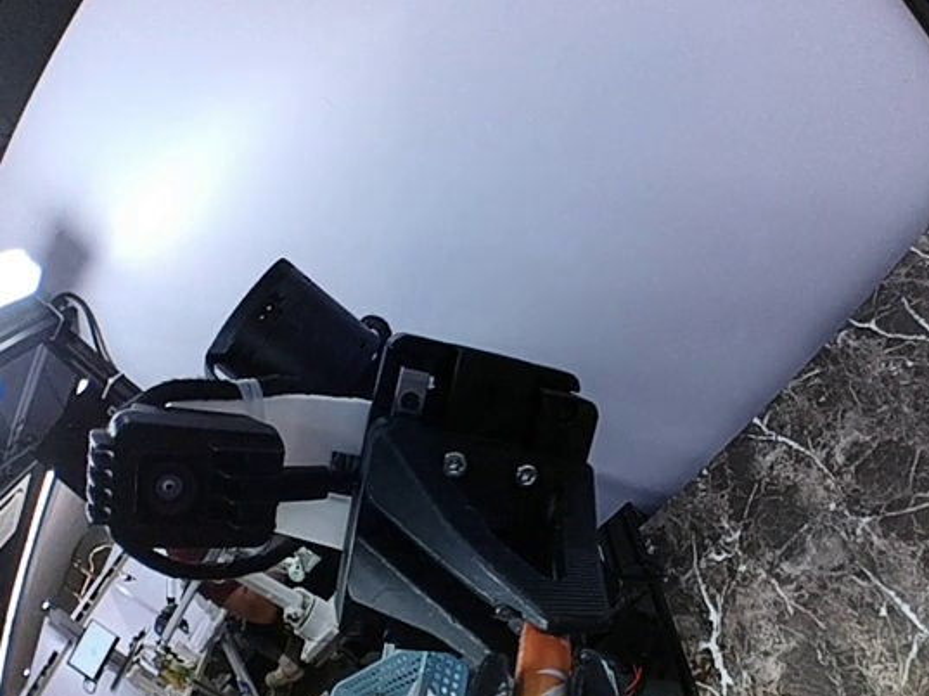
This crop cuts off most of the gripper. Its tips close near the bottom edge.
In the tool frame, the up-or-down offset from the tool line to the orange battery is 0.1 cm up.
